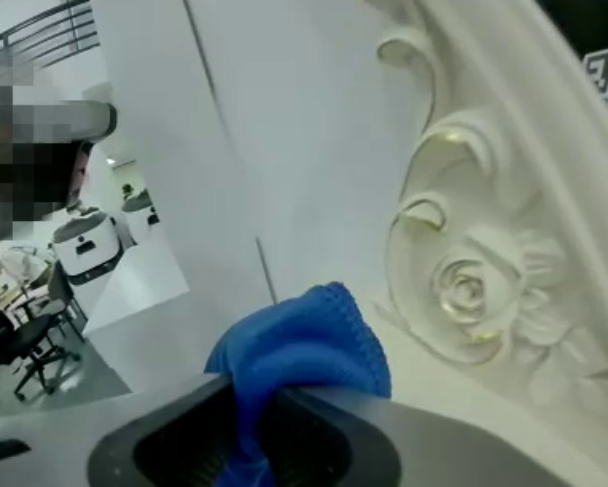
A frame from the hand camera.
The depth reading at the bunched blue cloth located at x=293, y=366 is 9.2cm.
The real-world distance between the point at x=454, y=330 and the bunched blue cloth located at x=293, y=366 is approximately 16.1cm.
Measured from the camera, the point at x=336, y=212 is 35.0cm away.
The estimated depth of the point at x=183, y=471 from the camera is 5.4cm.
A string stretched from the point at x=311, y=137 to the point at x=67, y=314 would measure 278.7cm.
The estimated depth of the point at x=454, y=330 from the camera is 18.5cm.
